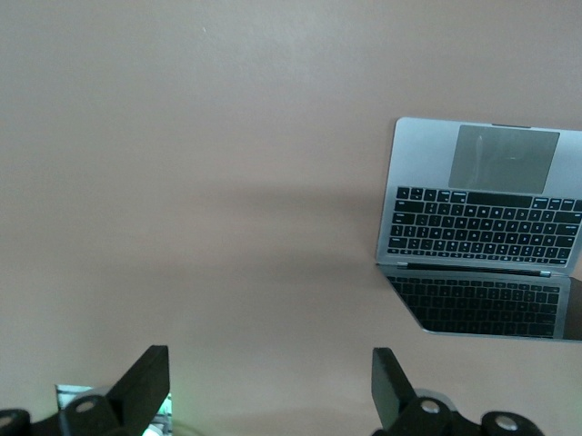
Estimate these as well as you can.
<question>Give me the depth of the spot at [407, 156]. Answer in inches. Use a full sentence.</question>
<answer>The distance between the lens and the spot at [407, 156] is 18.5 inches.</answer>
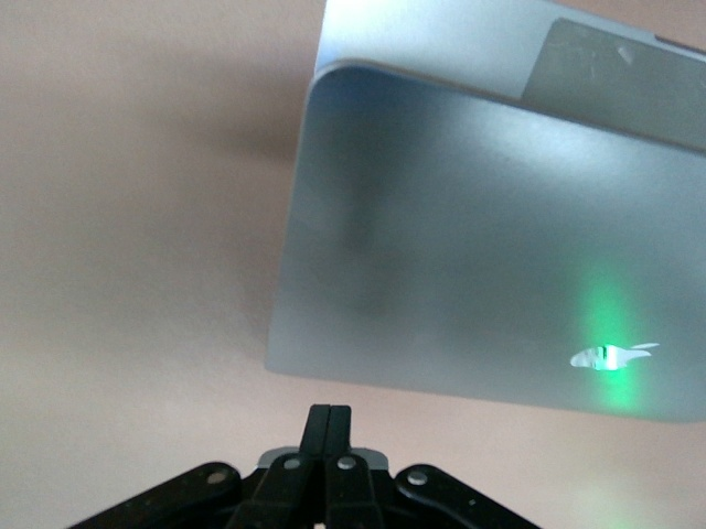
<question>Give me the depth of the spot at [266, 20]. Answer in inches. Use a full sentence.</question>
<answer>The distance between the lens and the spot at [266, 20] is 6.3 inches.</answer>
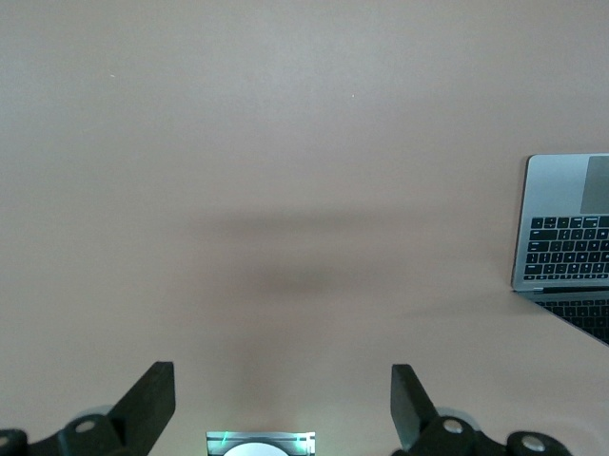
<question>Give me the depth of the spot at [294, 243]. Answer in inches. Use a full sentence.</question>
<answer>The distance between the lens and the spot at [294, 243] is 22.0 inches.</answer>
